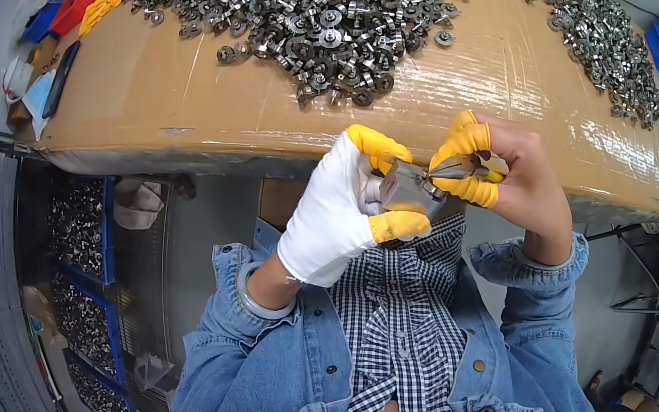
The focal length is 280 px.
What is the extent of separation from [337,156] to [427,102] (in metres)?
0.134

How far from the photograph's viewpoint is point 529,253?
22.3cm

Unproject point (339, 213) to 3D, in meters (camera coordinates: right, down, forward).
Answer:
(0.007, 0.005, 0.193)

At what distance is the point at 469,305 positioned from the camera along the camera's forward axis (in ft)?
1.146

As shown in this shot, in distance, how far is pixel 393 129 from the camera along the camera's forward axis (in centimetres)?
26.1

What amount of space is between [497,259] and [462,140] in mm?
198

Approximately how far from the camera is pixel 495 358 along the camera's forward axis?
20.6cm

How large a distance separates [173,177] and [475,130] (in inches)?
40.81

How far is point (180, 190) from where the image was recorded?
3.062 feet

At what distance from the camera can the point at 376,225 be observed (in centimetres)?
18.8

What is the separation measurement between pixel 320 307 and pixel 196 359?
15.9 centimetres

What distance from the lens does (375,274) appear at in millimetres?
388

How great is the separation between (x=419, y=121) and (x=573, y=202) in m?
0.246

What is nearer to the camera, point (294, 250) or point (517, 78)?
point (294, 250)

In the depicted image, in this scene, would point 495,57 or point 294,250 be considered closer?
point 294,250

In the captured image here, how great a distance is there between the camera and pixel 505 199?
165 mm

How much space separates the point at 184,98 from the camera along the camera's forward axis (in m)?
0.280

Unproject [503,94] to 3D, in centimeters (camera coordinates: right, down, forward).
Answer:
(19.6, -12.9, 24.9)

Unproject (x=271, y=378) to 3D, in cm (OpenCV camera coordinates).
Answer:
(-5.6, 15.6, 21.1)

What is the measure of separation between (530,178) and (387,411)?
0.691 ft
